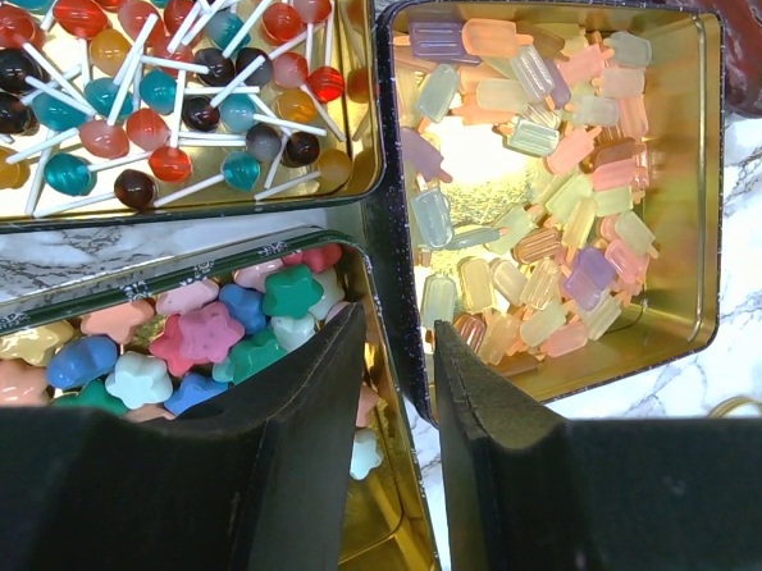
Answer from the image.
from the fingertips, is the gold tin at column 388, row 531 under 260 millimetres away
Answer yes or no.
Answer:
Yes
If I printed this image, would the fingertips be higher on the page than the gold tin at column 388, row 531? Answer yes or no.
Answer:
Yes
